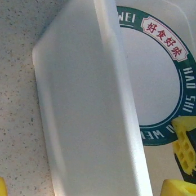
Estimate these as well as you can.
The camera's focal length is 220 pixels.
**how much further forward from the jaw tips to the held plate near (159, 82)**
20.0 cm

**How far across, left or right, is the held plate near (159, 82) from the jaws?**
9.6 cm to the right

